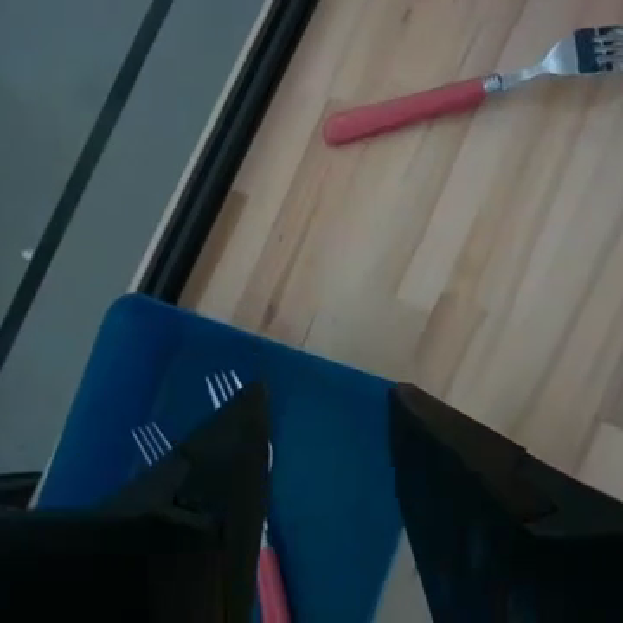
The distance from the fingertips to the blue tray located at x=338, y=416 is 21.0 cm.
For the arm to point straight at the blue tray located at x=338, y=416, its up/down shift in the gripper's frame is 10.5 cm down.
